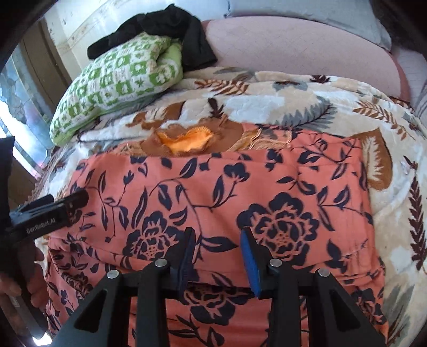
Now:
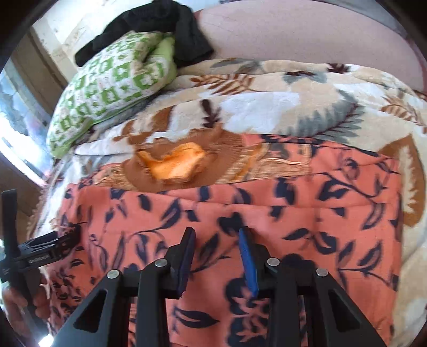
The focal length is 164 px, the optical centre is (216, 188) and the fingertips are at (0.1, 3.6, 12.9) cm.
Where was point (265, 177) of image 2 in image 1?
[259, 149]
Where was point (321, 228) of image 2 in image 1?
[302, 178]
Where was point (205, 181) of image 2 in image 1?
[214, 150]
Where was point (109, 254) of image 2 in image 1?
[128, 210]
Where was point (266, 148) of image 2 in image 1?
[259, 132]
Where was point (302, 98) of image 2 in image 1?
[287, 100]
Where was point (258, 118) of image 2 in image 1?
[252, 113]
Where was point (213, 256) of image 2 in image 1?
[223, 194]
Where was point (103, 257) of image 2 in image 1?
[122, 214]
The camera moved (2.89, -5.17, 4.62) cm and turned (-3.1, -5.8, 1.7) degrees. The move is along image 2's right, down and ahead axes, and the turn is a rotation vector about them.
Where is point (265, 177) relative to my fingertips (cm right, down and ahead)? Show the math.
Match in image 1: (259, 149)
Lens distortion: small
Without the rotation = (259, 149) rotated by (3.1, 5.8, -1.7) degrees = (277, 136)
Parallax in y = 136 - 177 = -41 px
Pixels from centre = 136 - 188 = -52 px
Depth = (focal length * move down - pixels from centre * move ahead) / parallax = (164 * (-5.17) - (-52) * 4.62) / (-41) = (-847.88 - (-240.24)) / (-41) = -607.64 / (-41) = 14.8 cm
Right of the camera: about 4.6 cm
Down from the camera: about -1.0 cm
From the fingertips = (right, down, depth) - fingertips = (4.6, -1.0, 14.8) - (0.1, 3.6, 12.9) = (4.5, -4.6, 1.9) cm
Is that point where the fingertips would close? no
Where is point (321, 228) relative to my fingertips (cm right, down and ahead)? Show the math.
Match in image 1: (302, 178)
Lens distortion: too large to triangulate
Depth: about 10.0 cm
Right of the camera: about 7.7 cm
Down from the camera: about 3.0 cm
From the fingertips = (right, down, depth) - fingertips = (7.7, 3.0, 10.0) - (0.1, 3.6, 12.9) = (7.6, -0.6, -2.9) cm
Is that point where the fingertips would close? no
